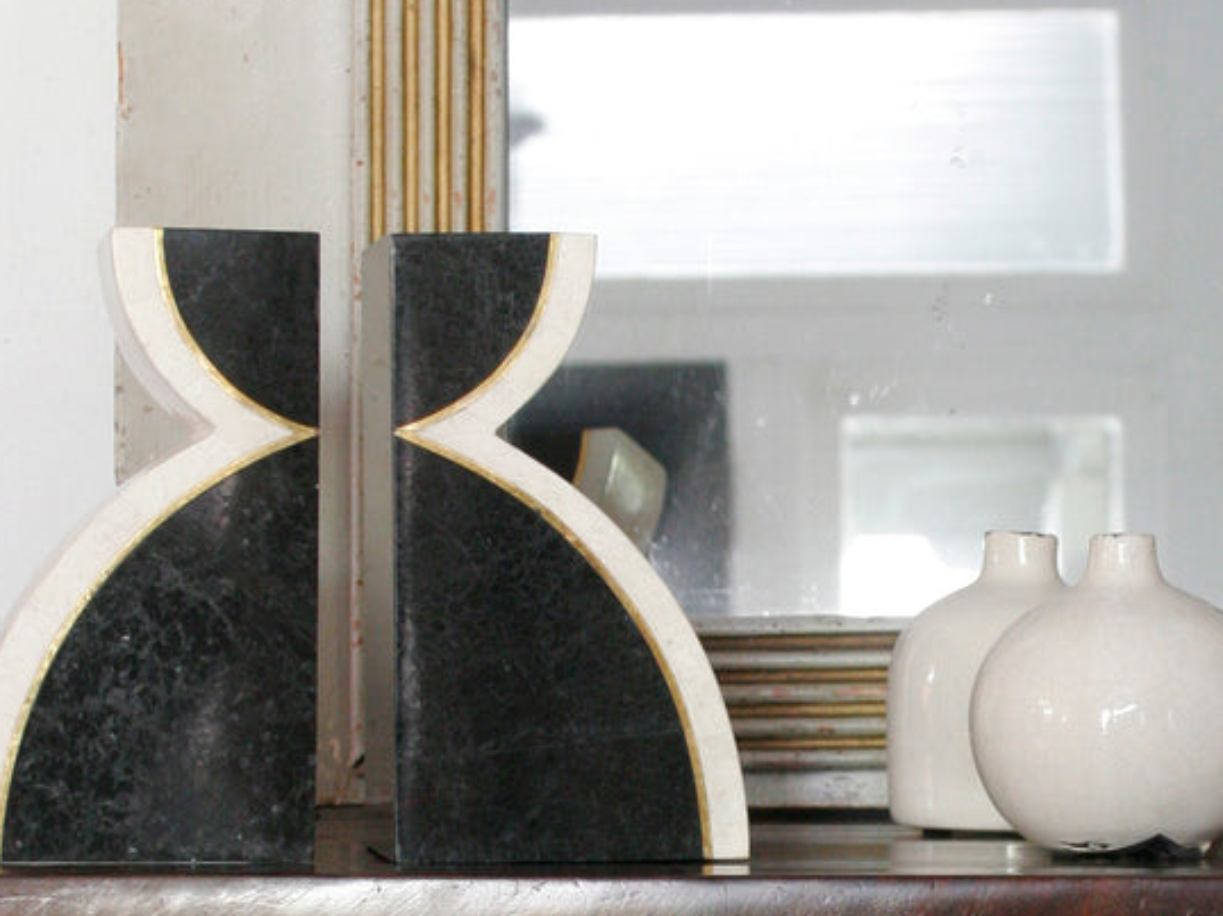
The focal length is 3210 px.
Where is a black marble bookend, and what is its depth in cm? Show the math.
Position in the image: (176, 594)
Edges: (107, 862), (262, 235)
Size in pixels = √((262 − 107)² + (862 − 235)²) = 646 px
Real size ≈ 20.5 cm
Depth = focal length × real size ÷ size in pixels = 3210 × 20.5 ÷ 646 = 101.9 cm
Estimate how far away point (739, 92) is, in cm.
122.0
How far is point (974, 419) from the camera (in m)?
1.208
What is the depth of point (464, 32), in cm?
122.6
